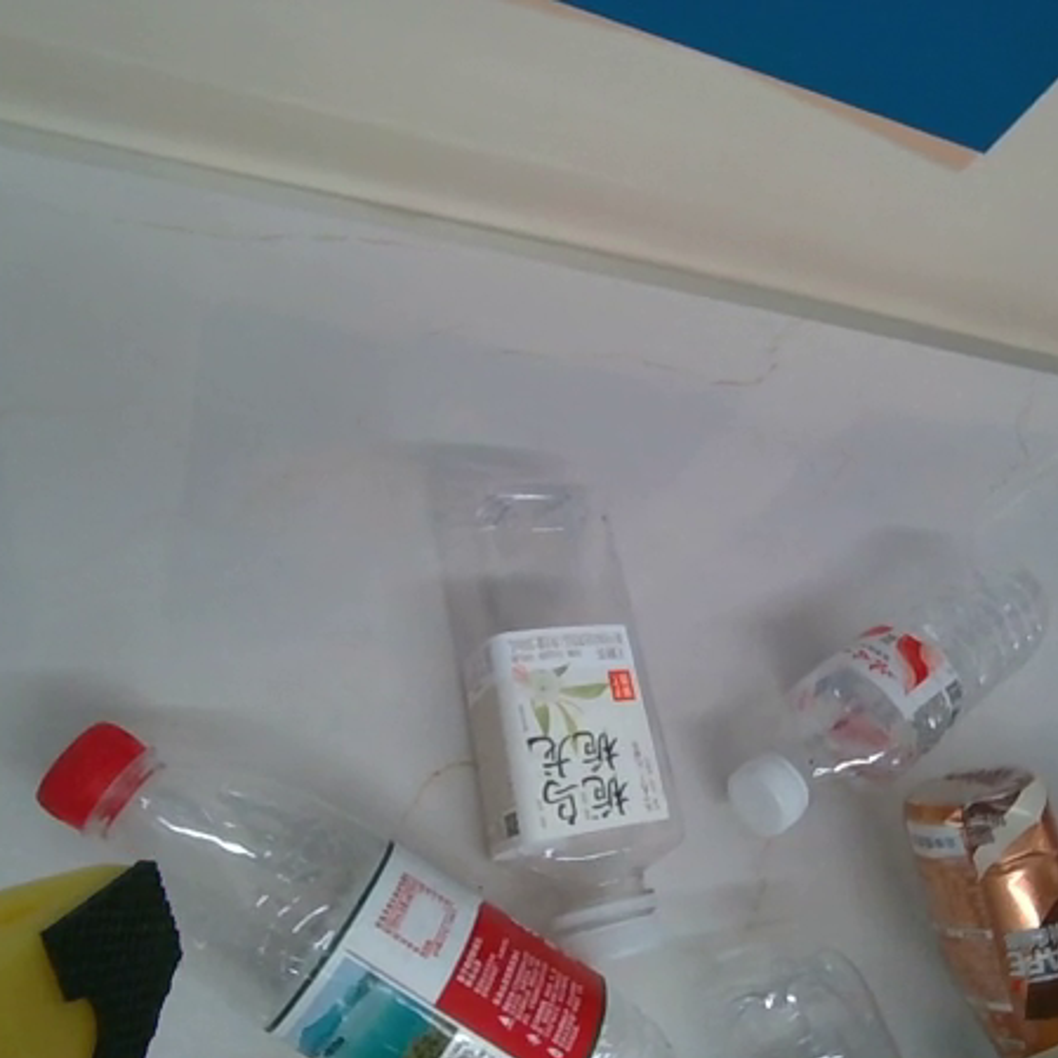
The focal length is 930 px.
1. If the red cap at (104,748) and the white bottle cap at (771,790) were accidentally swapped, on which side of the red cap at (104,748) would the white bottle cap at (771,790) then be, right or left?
left
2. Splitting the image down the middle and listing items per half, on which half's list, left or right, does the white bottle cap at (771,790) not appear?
left
